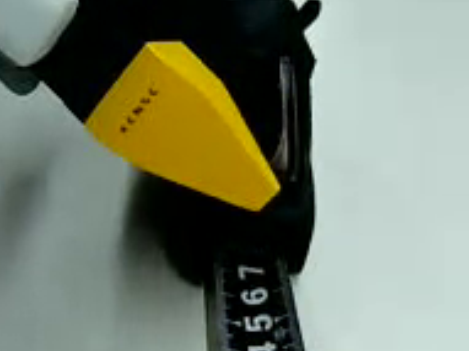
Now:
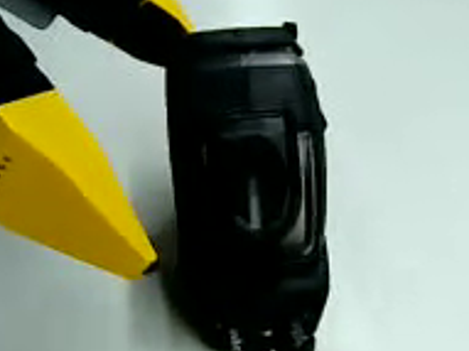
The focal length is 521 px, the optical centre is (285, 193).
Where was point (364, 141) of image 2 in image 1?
[375, 113]
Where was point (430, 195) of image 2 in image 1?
[435, 161]
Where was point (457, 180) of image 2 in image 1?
[466, 150]
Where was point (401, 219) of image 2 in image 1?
[401, 182]
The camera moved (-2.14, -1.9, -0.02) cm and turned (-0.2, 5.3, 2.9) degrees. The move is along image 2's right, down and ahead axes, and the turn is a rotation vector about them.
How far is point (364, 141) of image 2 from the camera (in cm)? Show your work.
Match in image 1: (375, 113)
Lens distortion: small
With the camera's turn undone = (375, 113) rotated by (0.2, -5.3, -2.9) degrees = (322, 109)
Parallax in x = 322 - 364 = -42 px
Pixels from centre = 322 - 285 = 37 px
Depth = (focal length * move right - pixels from centre * move ahead) / parallax = (521 * (-2.14) - 37 * (-0.02)) / (-42) = (-1114.94 - (-0.74)) / (-42) = -1114.2 / (-42) = 26.5 cm
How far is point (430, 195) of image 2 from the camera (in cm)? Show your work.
Match in image 1: (435, 161)
Lens distortion: small
With the camera's turn undone = (435, 161) rotated by (0.2, -5.3, -2.9) degrees = (382, 154)
Parallax in x = 382 - 430 = -48 px
Pixels from centre = 382 - 285 = 97 px
Depth = (focal length * move right - pixels from centre * move ahead) / parallax = (521 * (-2.14) - 97 * (-0.02)) / (-48) = (-1114.94 - (-1.94)) / (-48) = -1113 / (-48) = 23.2 cm
